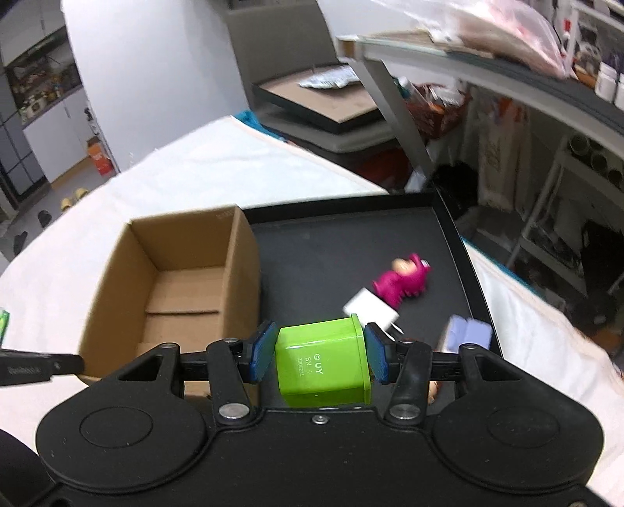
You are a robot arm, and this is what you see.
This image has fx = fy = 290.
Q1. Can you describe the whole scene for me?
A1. A black gripper is working over a table covered with a white cloth, where an open cardboard box sits beside a black tray with a few small objects in it. Behind the table are a grey chair with things piled on it and a cluttered desk and shelf. Part of a kitchen area and some shoes on the floor can be seen in the background at the left.

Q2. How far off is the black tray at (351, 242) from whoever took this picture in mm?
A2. 357

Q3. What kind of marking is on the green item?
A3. It has small, light-coloured printed lettering on its side.

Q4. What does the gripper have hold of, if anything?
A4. It is holding a bright green box between its two fingers.

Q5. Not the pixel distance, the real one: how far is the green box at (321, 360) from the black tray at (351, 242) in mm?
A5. 247

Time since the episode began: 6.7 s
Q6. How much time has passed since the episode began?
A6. 6.7 seconds

